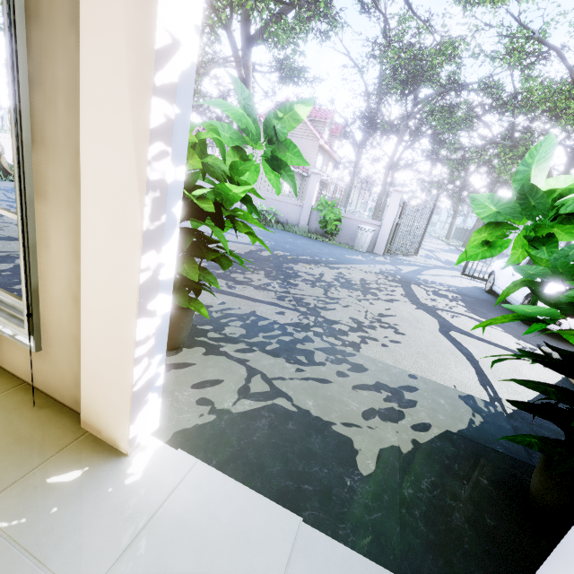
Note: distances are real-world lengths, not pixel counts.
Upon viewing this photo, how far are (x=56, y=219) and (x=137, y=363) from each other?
2.13 feet

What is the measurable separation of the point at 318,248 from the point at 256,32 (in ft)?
33.2

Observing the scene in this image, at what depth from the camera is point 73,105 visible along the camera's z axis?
0.97 m

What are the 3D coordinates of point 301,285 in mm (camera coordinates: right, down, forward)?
(272, -25, 5281)

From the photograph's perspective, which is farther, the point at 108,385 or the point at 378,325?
the point at 378,325

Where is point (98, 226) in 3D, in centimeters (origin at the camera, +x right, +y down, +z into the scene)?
(-66, -21, 100)

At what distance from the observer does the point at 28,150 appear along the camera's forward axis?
1.07m

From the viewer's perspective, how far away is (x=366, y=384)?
8.20ft

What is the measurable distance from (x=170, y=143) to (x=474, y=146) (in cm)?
2208

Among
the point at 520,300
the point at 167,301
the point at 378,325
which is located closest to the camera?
the point at 167,301

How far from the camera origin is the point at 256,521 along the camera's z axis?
111 cm

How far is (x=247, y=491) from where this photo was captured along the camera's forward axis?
1.21 metres

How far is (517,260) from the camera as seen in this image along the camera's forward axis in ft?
6.49

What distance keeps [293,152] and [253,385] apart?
171 cm

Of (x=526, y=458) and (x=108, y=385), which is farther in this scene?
(x=526, y=458)

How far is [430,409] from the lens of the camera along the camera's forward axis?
93.1 inches

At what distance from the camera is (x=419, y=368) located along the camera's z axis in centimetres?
331

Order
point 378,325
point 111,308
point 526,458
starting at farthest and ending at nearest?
point 378,325, point 526,458, point 111,308

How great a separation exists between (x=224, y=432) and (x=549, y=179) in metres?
2.43

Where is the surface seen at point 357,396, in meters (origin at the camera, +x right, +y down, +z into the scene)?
(0.49, 0.76, 1.98)

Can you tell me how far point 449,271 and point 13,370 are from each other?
12.9 m

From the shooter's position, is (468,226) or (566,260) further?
(468,226)

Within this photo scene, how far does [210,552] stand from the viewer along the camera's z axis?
984 millimetres
